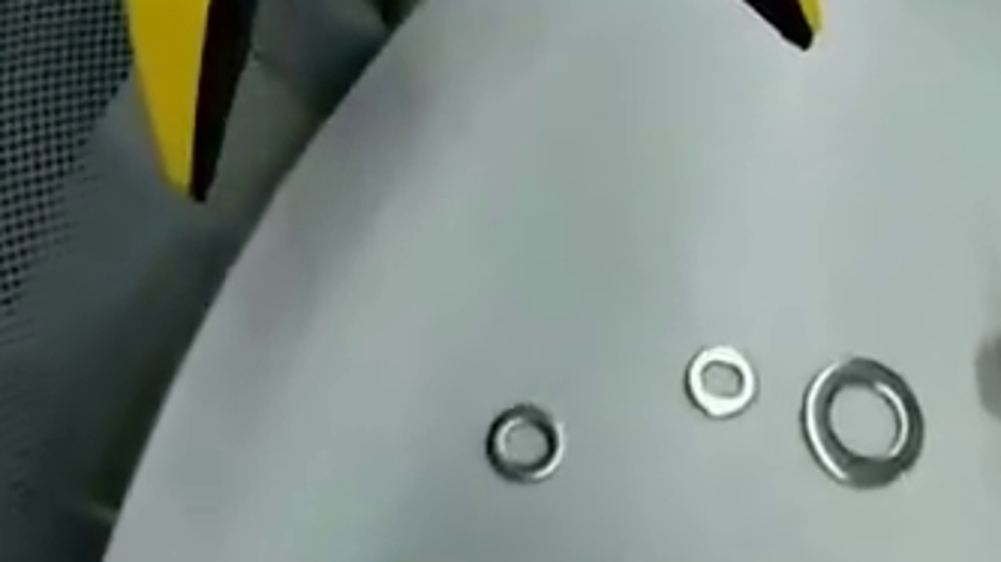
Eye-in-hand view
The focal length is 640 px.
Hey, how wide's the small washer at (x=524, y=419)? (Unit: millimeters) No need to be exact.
18 millimeters
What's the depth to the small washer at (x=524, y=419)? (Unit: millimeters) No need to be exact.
156 millimeters
